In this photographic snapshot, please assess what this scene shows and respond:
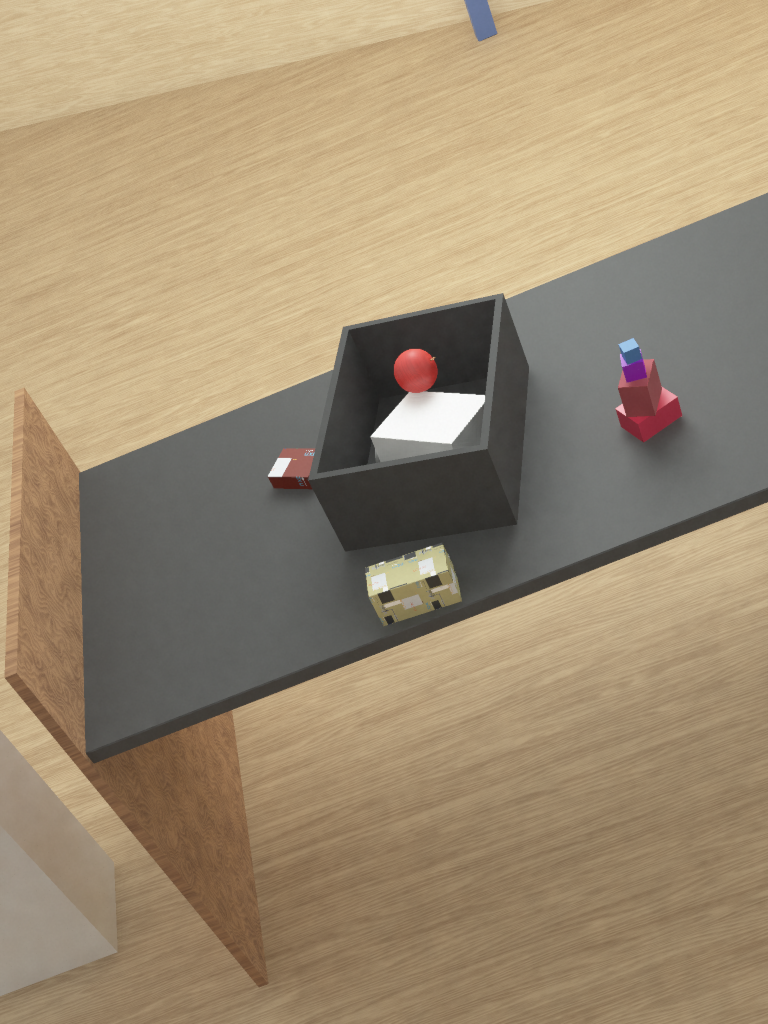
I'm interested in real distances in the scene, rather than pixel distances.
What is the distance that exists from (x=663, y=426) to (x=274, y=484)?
0.702m

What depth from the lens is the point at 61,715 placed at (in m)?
2.210

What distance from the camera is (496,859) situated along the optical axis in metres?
2.749

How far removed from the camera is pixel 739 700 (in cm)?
281.8

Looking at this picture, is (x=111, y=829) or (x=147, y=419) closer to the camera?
(x=111, y=829)

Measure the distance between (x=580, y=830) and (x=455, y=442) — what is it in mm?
895

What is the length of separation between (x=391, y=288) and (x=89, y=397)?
3.324ft

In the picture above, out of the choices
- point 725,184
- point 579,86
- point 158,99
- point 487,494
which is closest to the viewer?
point 487,494

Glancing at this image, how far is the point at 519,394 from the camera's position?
2448mm

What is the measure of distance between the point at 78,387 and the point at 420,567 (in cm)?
259.6

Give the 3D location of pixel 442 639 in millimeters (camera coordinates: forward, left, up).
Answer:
(3207, -133, -289)

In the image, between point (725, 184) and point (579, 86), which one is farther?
point (579, 86)

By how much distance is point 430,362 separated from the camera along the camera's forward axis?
2398 millimetres

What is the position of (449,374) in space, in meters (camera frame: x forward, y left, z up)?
(2.579, -0.119, 0.251)

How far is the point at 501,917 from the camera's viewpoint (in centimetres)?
265.6

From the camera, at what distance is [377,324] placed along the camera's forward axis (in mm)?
2517

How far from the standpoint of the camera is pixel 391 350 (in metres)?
2.555
